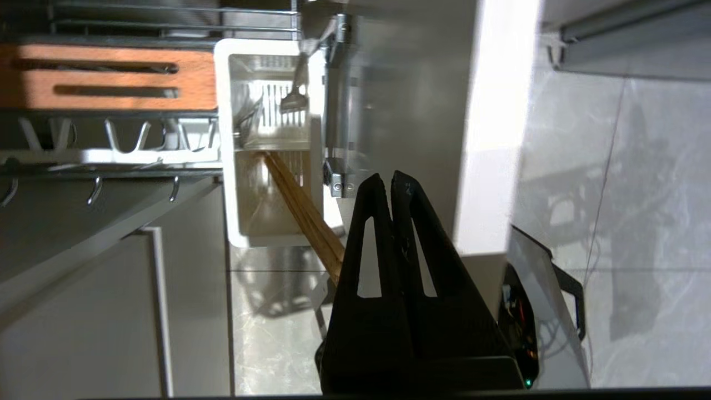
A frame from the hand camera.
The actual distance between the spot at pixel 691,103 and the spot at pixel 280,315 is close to 1.215 m.
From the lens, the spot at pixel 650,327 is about 1.103 m away.
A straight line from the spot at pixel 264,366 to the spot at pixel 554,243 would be 0.870 m long.
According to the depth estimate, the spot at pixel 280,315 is 0.948 m from the camera.
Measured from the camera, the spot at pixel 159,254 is 0.465 m away.
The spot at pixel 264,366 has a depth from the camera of 0.987 m.
